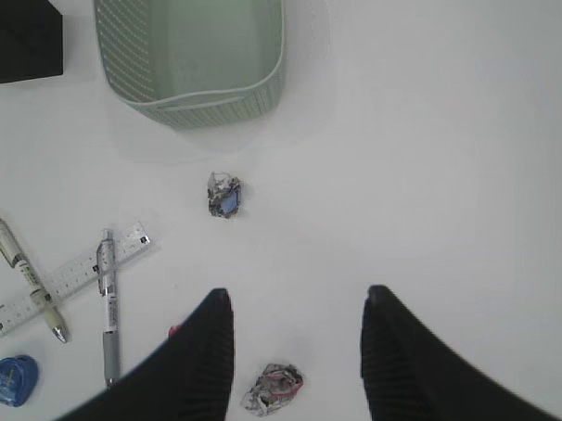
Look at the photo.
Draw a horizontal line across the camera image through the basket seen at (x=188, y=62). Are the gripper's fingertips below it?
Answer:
Yes.
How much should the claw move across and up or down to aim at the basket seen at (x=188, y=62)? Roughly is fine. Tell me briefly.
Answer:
10 cm to the left and 1 cm up.
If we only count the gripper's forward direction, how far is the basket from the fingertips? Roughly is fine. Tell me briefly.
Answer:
39 cm more.
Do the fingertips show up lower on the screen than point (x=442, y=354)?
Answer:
No.
